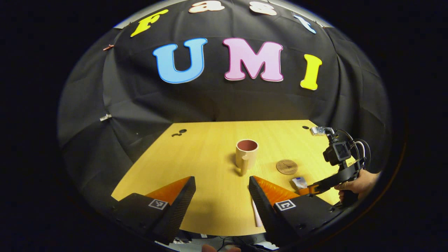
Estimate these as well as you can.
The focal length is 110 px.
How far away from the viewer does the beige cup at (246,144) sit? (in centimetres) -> 41.4 centimetres
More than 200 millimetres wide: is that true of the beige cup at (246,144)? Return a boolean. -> false
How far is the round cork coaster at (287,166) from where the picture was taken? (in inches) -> 14.4 inches
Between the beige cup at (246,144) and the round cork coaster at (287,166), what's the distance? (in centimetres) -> 19.8 centimetres
